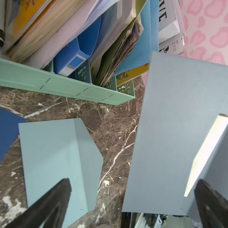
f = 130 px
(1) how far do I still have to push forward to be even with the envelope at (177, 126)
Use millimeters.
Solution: 53mm ahead.
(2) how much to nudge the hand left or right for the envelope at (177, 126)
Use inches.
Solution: Maybe 1.9in to the right.
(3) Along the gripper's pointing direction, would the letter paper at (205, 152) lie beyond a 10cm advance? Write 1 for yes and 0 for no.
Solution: 0
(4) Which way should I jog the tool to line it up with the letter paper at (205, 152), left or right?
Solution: Right, as far as I can tell.
